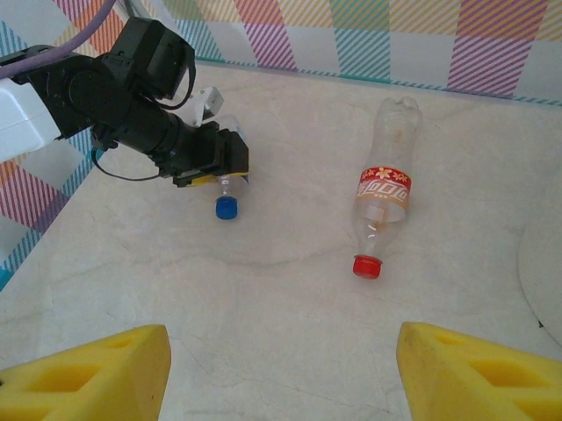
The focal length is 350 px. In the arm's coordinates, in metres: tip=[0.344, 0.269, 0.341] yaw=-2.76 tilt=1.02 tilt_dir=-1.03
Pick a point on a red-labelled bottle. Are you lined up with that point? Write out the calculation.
Red-labelled bottle: pixel (385, 181)
Spot straight below the gripper: (362, 395)
Error right in the image ≈ 0.058 m
Error up in the image ≈ 0.217 m
Image right, in the arm's axes = (cos(yaw), sin(yaw)) = (cos(-2.76), sin(-2.76)) = (-0.928, -0.372)
Image up, in the arm's axes = (-sin(yaw), cos(yaw)) = (0.372, -0.928)
Move = error right × image right + error up × image up = 0.058 × (-0.928, -0.372) + 0.217 × (0.372, -0.928) = (0.027, -0.223) m
Goal = tip + move = (0.344, 0.269) + (0.027, -0.223) = (0.371, 0.046) m
Length of the move = √(0.027² + (-0.223)²) = 0.225 m
Lined up (within 0.02 m)? 0.225 ≥ 0.02, so no
